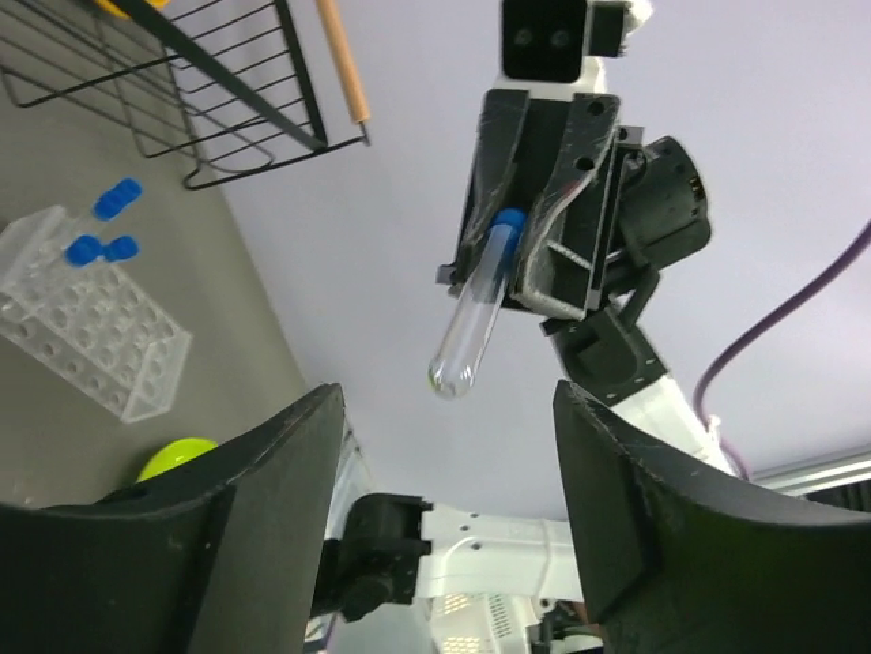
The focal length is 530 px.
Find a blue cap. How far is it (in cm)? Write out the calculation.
Pixel: (86, 248)
Edges: (70, 264), (95, 239)
Span in the image = √((95 − 70)² + (264 − 239)²) = 35 px
Physical span ≈ 1.8 cm
Distance = focal length × physical span / span in the image = 530 × 1.8 / 35 = 27.3 cm
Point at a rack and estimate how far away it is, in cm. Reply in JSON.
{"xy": [79, 57], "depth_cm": 44.0}
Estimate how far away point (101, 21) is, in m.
0.48
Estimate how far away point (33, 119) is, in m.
0.38
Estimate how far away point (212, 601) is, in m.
0.07
